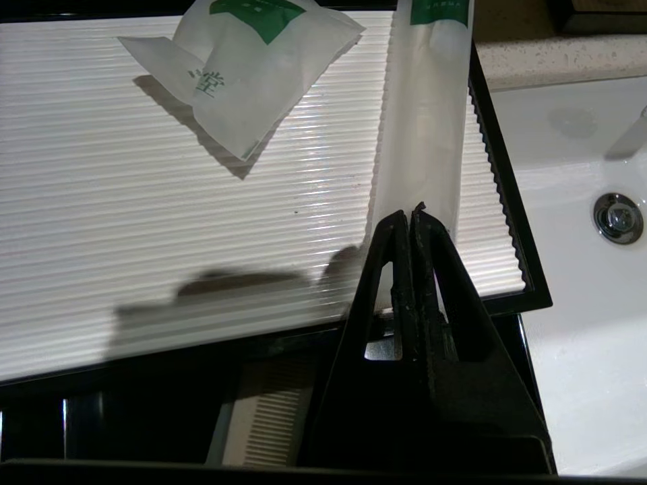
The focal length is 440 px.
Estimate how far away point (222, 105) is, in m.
0.155
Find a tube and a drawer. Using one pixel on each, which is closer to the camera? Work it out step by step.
Tube: pixel (422, 135), depth ≈ 16.9 cm
Drawer: pixel (109, 417), depth ≈ 19.4 cm
Comparison: 16.9 < 19.4
Closer: tube
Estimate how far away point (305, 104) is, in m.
0.197
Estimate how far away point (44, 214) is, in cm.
16.0
